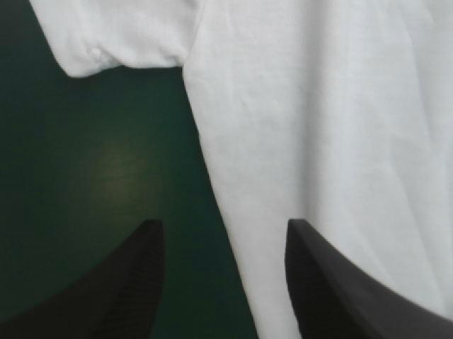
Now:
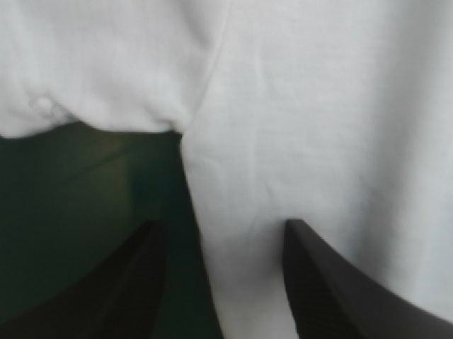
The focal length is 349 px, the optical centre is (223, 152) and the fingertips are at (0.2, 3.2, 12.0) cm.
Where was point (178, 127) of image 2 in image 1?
[180, 60]
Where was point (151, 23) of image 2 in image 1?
out of view
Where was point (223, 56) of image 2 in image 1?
[206, 12]
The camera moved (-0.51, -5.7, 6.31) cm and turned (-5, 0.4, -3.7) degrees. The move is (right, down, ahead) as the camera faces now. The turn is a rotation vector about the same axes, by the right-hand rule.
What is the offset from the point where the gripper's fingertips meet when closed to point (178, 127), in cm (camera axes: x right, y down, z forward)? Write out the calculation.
In image 1: (180, 60)
Lens distortion: small
With the camera's turn undone = (180, 60) rotated by (5, -0.4, 3.7) degrees = (183, 24)
Disparity in y = 24 - 127 = -103 px
Pixels from centre = 24 - 152 = -128 px
Depth = (focal length * move down - pixels from centre * move ahead) / disparity = (349 * (-5.7) - (-128) * 6.31) / (-103) = (-1989.3 - (-807.68)) / (-103) = -1181.62 / (-103) = 11.5 cm
Right of the camera = (x - centre x) * depth / focal length = (178 - 223) * 11.5 / 349 = -1.5 cm
Down from the camera = (y - centre y) * depth / focal length = (127 - 152) * 11.5 / 349 = -0.8 cm
From the fingertips = (right, down, depth) - fingertips = (-1.5, -0.8, 11.5) - (0.2, 3.2, 12.0) = (-1.7, -4.0, -0.5) cm
If I closed now, would that point be between the fingertips? no
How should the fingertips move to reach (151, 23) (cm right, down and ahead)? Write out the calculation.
In image 1: out of view, so can't triangulate
Depth by eye ~ 11.0 cm
Right of the camera = (x - centre x) * depth / focal length = (151 - 223) * 11.0 / 349 = -2.3 cm
Down from the camera = (y - centre y) * depth / focal length = (23 - 152) * 11.0 / 349 = -4.1 cm
From the fingertips = (right, down, depth) - fingertips = (-2.3, -4.1, 11.0) - (0.2, 3.2, 12.0) = (-2.5, -7.3, -1.0) cm
If I closed now, would that point be between the fingertips? no
